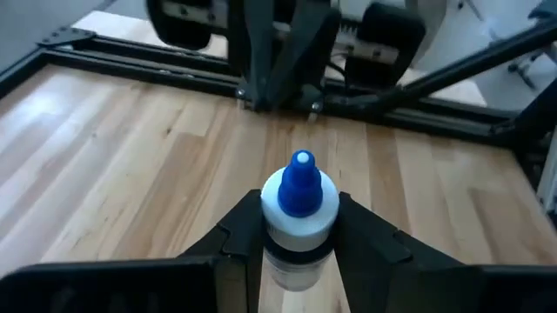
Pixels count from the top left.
How wide should I open the fingers to get around the blue cap at (300, 191)?
1.2cm
What's the span of the blue cap at (300, 191) along its longest direction?
2.1cm
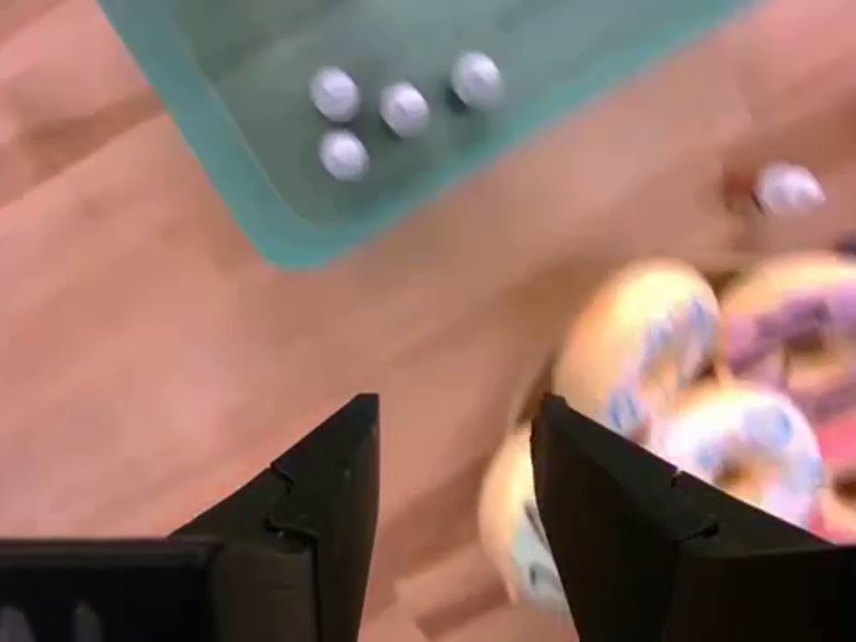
How wide should I open the fingers to get around the white cap at (343, 152)?
1.9cm
